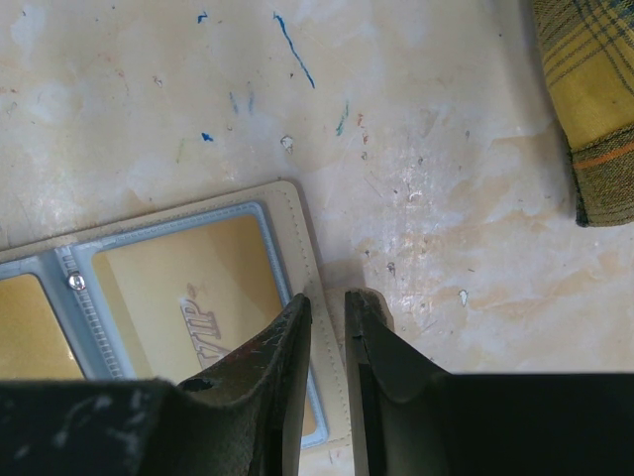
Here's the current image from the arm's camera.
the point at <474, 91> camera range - 14 cm
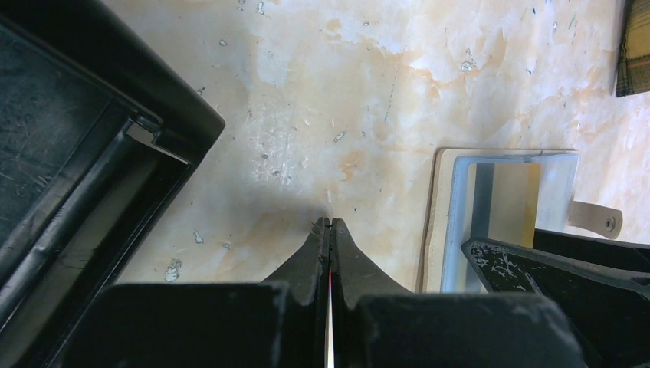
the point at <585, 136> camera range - 26 cm
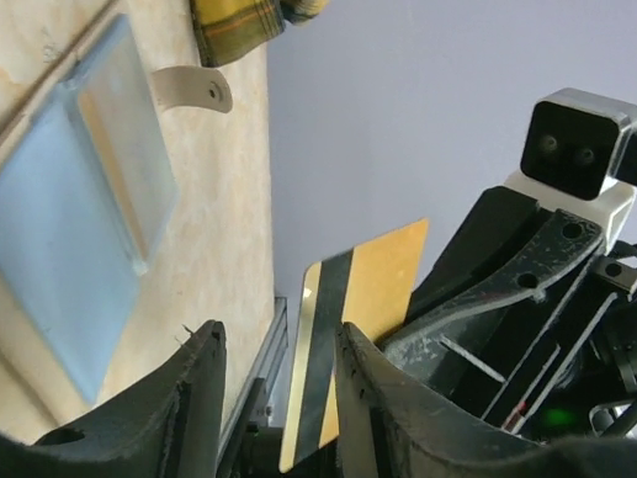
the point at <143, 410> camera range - 8 cm
